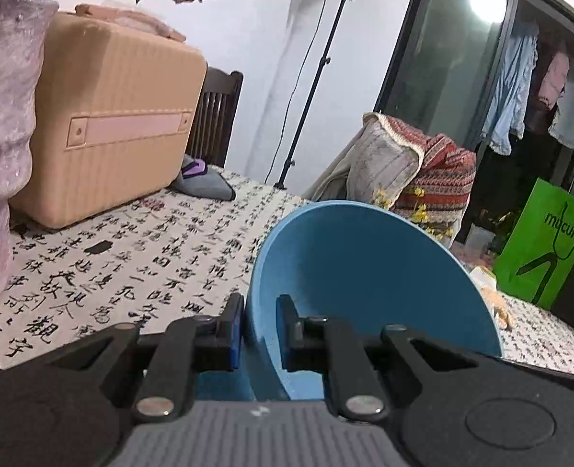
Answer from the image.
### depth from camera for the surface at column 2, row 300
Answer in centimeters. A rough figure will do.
24

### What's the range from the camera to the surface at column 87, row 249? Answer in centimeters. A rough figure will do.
36

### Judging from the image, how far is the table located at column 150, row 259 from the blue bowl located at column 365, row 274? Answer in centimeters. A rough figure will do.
27

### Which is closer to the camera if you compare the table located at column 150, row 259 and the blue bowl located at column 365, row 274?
blue bowl

